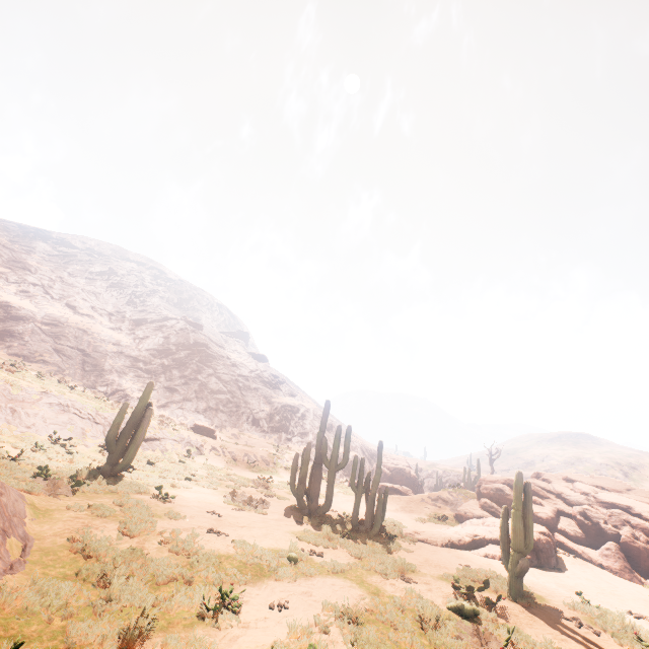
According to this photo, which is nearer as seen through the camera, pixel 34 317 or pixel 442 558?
pixel 442 558

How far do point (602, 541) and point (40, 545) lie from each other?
24381mm

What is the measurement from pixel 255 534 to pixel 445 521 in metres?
15.2

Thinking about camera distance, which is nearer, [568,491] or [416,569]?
[416,569]

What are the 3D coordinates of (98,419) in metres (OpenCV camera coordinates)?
(-14.24, 5.99, 20.48)

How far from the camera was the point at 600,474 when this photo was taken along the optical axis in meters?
58.3

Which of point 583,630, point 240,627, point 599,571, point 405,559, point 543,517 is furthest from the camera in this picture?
point 543,517

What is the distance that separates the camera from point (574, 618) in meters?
8.97

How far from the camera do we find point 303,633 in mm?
5516

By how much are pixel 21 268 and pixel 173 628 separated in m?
71.7

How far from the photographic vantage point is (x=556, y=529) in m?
18.2

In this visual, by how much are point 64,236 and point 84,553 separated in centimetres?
9474

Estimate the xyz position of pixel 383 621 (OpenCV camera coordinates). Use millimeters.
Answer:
(1199, 5995, 6559)

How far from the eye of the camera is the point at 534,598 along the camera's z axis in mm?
9805

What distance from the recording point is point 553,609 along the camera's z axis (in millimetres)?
9398

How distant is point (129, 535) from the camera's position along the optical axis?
7.54 metres

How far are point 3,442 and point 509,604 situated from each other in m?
19.2

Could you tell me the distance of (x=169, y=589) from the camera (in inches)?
245

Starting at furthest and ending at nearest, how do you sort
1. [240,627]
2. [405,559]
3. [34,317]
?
[34,317] > [405,559] > [240,627]

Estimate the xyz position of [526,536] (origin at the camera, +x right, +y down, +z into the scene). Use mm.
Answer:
(6288, 6603, 10086)

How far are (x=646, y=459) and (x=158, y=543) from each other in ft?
290

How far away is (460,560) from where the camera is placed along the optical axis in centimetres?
1276

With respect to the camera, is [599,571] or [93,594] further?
[599,571]
